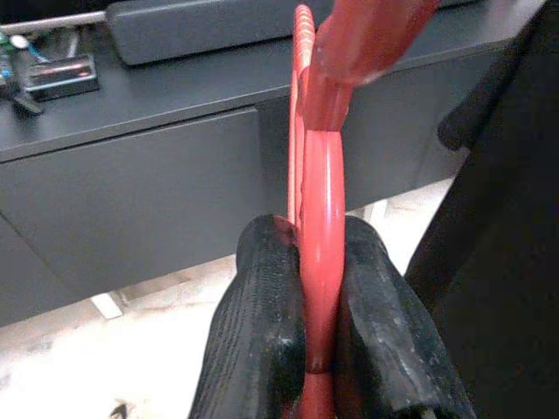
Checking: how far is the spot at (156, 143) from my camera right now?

19.0 inches

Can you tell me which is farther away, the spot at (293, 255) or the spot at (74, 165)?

the spot at (74, 165)

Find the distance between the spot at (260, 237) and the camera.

3.0 inches

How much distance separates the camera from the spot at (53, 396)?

30.5 inches

